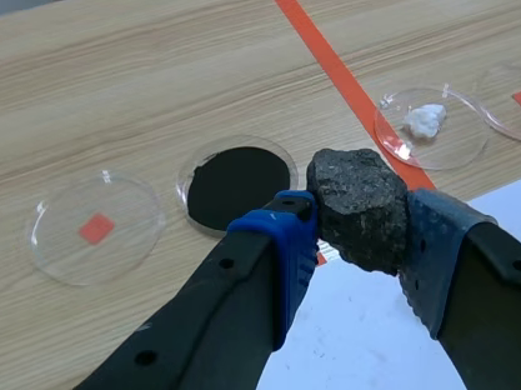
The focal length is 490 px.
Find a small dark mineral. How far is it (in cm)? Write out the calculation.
Pixel: (360, 196)
Opposite edges: (319, 211), (406, 211)
Apparent size = 406 - 319 = 87 px
Physical size ~ 2.4 cm
Depth = focal length * physical size / apparent size = 490 * 2.4 / 87 = 13.5 cm
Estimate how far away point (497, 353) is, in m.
0.100
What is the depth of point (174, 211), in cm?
35.1
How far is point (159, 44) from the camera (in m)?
0.457
